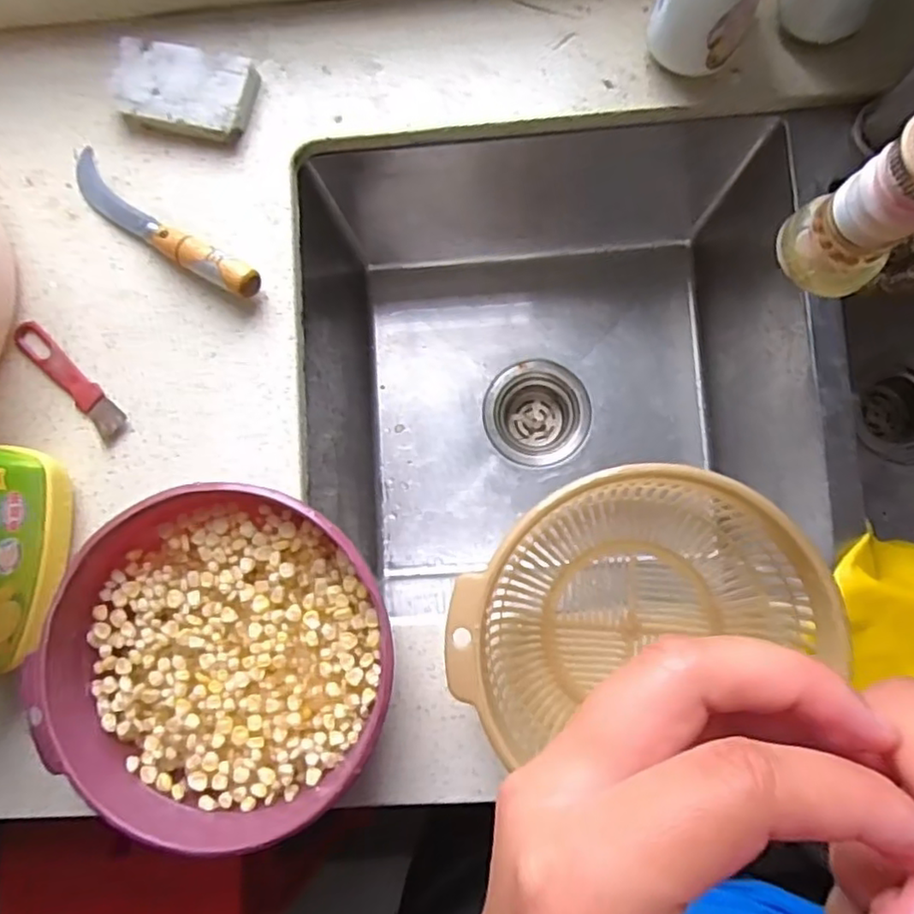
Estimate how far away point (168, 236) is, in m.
0.458
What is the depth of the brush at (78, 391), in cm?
47.5
